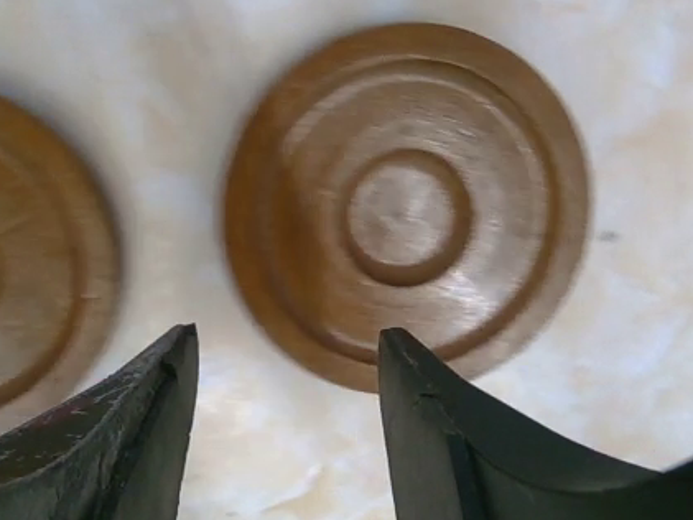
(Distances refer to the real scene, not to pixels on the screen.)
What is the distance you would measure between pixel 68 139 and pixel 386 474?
0.15 metres

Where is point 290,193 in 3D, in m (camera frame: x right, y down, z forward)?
(-0.016, -0.019, 0.185)

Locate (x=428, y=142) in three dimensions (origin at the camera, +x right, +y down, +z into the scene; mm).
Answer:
(24, -34, 189)

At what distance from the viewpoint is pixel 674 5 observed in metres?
0.20

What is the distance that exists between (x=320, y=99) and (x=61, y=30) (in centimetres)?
7.6

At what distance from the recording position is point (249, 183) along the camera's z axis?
18.3 centimetres

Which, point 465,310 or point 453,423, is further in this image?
point 465,310

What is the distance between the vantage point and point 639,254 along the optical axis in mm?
212

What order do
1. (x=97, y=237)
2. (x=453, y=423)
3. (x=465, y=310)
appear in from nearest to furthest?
(x=453, y=423), (x=97, y=237), (x=465, y=310)

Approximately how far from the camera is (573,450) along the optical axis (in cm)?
8.3

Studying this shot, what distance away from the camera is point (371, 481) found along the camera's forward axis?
217mm

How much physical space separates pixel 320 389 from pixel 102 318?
7.1 cm

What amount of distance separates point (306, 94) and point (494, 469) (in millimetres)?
131

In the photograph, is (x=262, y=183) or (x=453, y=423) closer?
(x=453, y=423)

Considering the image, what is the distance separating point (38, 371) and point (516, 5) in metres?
0.18

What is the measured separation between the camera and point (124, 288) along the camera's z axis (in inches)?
7.64

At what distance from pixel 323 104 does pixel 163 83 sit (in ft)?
0.15

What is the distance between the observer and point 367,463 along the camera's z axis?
0.708ft

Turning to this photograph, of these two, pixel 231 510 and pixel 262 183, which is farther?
pixel 231 510

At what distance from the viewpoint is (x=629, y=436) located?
0.23m

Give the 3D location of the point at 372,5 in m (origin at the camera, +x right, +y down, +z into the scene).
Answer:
(0.007, -0.074, 0.186)

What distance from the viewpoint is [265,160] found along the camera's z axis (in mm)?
182

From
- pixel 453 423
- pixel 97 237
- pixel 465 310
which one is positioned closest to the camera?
pixel 453 423
